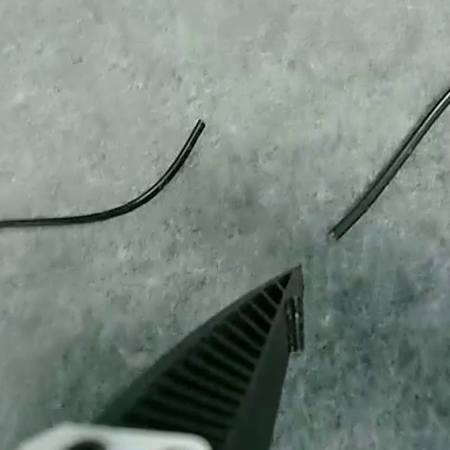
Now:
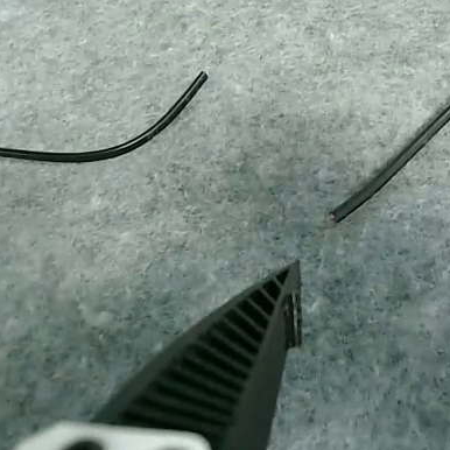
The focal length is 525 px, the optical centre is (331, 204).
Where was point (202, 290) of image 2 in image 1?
hidden
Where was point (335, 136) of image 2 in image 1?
[328, 159]
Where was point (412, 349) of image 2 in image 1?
[422, 345]
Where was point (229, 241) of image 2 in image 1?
[244, 271]
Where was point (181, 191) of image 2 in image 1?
[195, 232]
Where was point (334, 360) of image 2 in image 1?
[352, 367]
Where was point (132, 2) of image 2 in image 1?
[130, 65]
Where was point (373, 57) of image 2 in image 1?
[354, 78]
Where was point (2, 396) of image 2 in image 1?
hidden
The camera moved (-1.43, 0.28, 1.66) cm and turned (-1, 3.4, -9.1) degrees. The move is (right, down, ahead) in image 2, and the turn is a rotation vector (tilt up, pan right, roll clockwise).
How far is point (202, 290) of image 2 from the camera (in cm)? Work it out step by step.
Same point in image 1: hidden, so can't triangulate
Estimated depth ≈ 19.8 cm
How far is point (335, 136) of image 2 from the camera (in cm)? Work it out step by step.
Same point in image 1: (328, 159)
Lens distortion: small
Corrected for the turn = (328, 159) rotated by (1, -3.4, 9.1) degrees = (305, 147)
Shift in x = 305 - 335 = -30 px
Pixels from centre = 305 - 331 = -26 px
Depth = (focal length × move right - pixels from centre × move ahead) / shift = (525 × (-1.43) - (-26) × 1.66) / (-30) = (-750.75 - (-43.16)) / (-30) = -707.59 / (-30) = 23.6 cm
